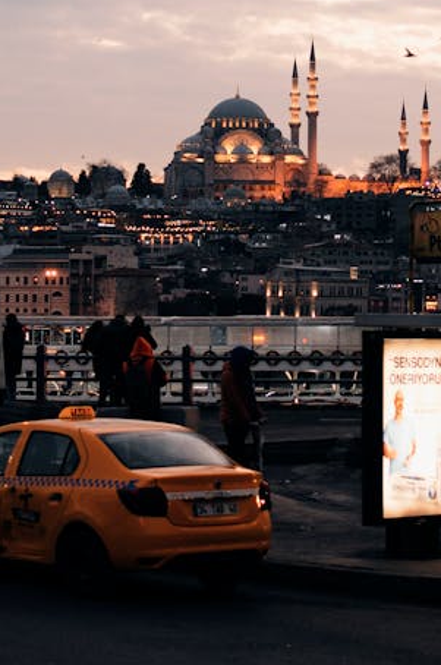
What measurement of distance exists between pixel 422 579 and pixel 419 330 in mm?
2629

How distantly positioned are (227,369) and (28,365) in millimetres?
23360

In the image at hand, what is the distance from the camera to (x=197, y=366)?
4203 cm

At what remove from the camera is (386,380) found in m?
17.8

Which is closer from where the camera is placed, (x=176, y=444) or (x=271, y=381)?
(x=176, y=444)

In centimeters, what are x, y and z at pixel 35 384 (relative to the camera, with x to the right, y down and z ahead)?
(-323, 91, 3599)

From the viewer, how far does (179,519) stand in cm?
1574

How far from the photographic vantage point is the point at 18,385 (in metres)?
36.3

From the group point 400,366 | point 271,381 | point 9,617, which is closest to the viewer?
point 9,617

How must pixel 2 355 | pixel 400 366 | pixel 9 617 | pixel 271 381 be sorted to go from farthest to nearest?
pixel 271 381, pixel 2 355, pixel 400 366, pixel 9 617

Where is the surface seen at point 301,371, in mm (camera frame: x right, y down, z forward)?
(1434, 689, 36375)

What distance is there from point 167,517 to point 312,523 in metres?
5.16

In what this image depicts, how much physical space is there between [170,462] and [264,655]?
9.34 ft

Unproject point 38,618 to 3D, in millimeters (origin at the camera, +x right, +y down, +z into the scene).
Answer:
(-1313, 2066, 14982)

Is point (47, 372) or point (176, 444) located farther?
point (47, 372)

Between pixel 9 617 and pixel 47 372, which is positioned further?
pixel 47 372

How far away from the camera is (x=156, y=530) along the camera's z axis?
51.3 ft

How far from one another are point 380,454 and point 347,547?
4.53 ft

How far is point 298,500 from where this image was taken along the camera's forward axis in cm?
2309

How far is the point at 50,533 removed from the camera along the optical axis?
16240 millimetres

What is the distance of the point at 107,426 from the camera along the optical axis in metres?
16.4

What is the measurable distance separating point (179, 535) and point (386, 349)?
2.99 m

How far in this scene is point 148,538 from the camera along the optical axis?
51.3 ft
